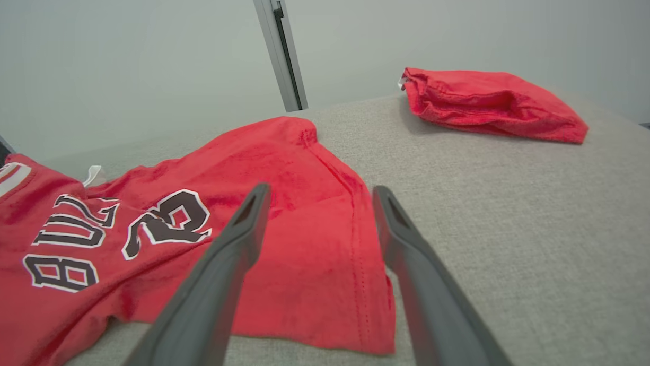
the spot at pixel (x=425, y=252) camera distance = 76 millimetres
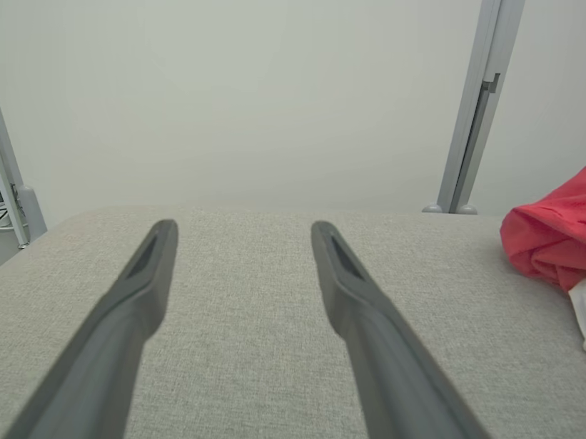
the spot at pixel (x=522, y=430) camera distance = 213 millimetres
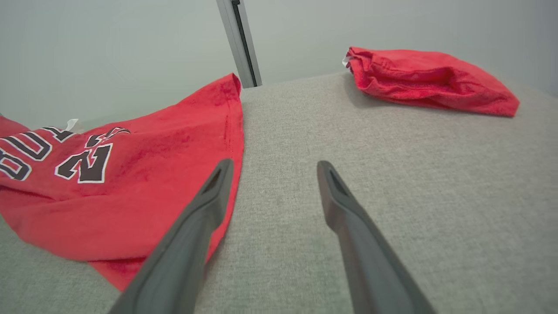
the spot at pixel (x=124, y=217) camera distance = 170 millimetres
